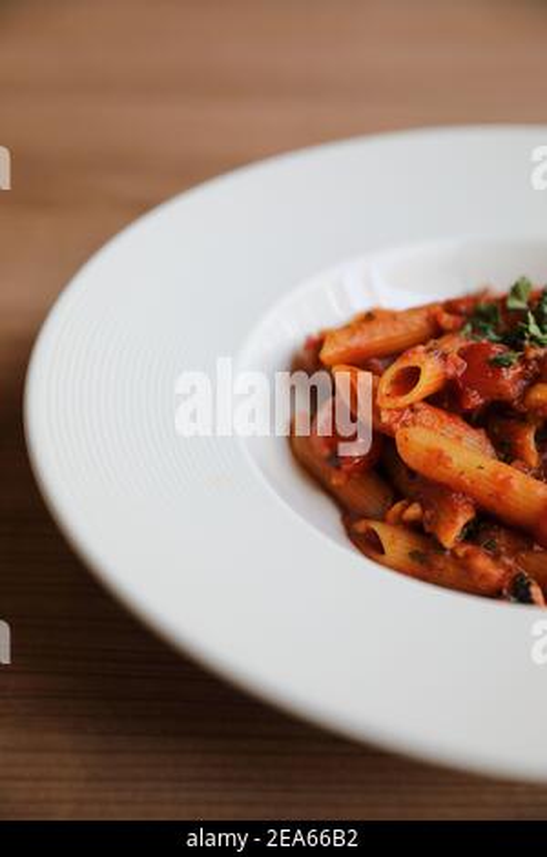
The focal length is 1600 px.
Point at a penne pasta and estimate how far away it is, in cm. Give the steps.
Position in the image: (411, 414)
Edge pixels: (334, 380), (495, 451)
Size in the image = sqrt((495 - 334)**2 + (451 - 380)**2) = 176 px
Physical size ~ 4.6 cm
Distance = focal length * physical size / size in the image = 1600 * 4.6 / 176 = 41.8 cm
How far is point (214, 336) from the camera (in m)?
0.434
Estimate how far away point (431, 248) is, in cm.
48.2
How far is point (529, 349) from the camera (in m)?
0.431
